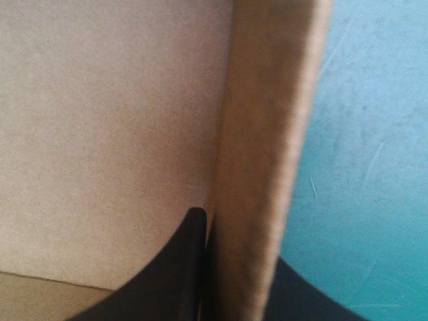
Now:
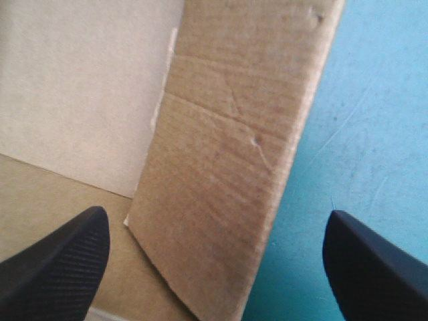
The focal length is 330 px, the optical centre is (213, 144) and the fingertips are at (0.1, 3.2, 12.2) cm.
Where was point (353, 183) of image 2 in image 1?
[337, 155]
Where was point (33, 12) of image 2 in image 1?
out of view
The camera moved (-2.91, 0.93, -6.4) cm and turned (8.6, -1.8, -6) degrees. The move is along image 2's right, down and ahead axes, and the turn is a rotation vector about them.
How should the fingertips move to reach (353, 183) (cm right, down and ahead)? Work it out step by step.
Match in image 1: (337, 155)
Lens distortion: small
Corrected for the turn = (337, 155) rotated by (-8.6, 1.8, 6) degrees = (347, 220)
Parallax in y = 220 - 183 = 37 px
Pixels from centre = 220 - 144 = 76 px
Depth = (focal length * move down - pixels from centre * move ahead) / parallax = (330 * 0.93 - 76 * (-6.4)) / 37 = (306.9 - (-486.4)) / 37 = 793.3 / 37 = 21.4 cm
Right of the camera = (x - centre x) * depth / focal length = (353 - 213) * 21.4 / 330 = 9.1 cm
Down from the camera = (y - centre y) * depth / focal length = (183 - 144) * 21.4 / 330 = 2.5 cm
Offset = (right, down, depth) - fingertips = (9.1, 2.5, 21.4) - (0.1, 3.2, 12.2) = (9.0, -0.7, 9.2) cm
Is that point where the fingertips would close? no
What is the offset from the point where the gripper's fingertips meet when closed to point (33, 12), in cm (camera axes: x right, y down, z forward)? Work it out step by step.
Match in image 1: out of view, so can't triangulate
Estimated depth: about 23.0 cm
Right of the camera: about -12.4 cm
Down from the camera: about -9.1 cm
Offset = (right, down, depth) - fingertips = (-12.4, -9.1, 23.0) - (0.1, 3.2, 12.2) = (-12.5, -12.3, 10.8) cm
Is that point where the fingertips would close? no
